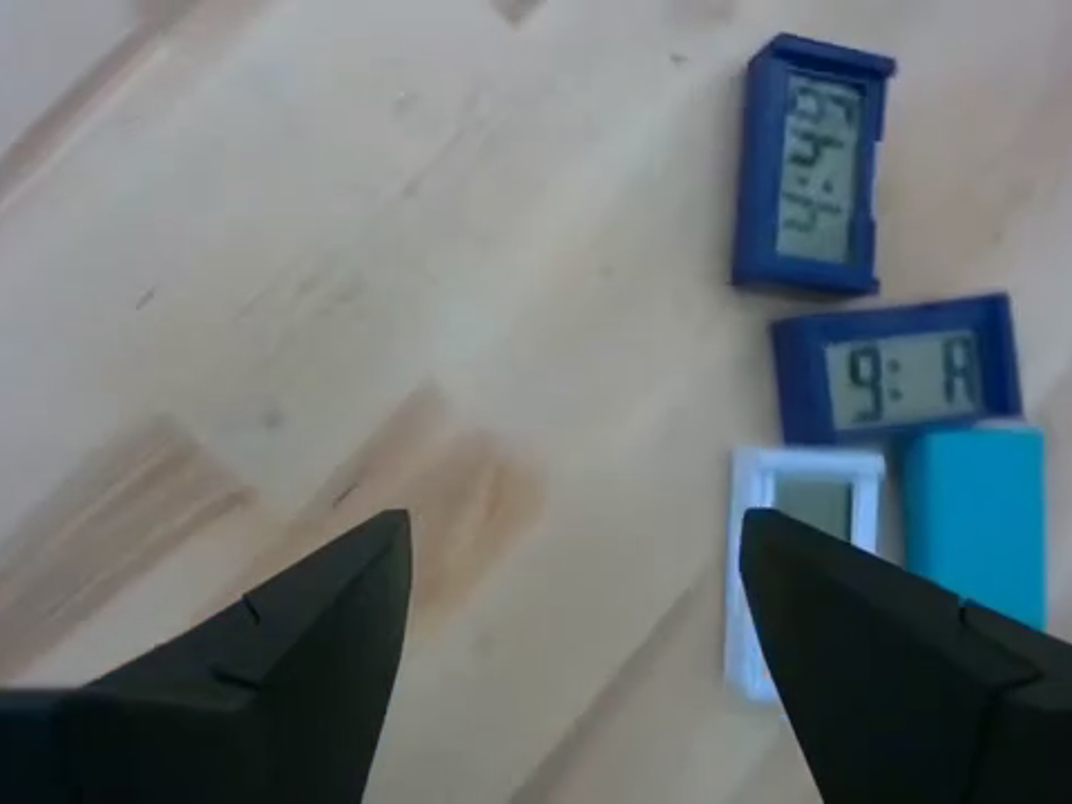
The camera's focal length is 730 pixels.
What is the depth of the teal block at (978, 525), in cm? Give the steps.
Real size ≈ 3.6 cm
Edge pixels: (903, 525), (1044, 525)
Size in pixels = 1044 - 903 = 141 px
Depth = focal length · real size / size in pixels = 730 · 3.6 / 141 = 18.6 cm
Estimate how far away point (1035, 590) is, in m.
0.190
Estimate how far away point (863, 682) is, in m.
0.077
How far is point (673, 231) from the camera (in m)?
0.188
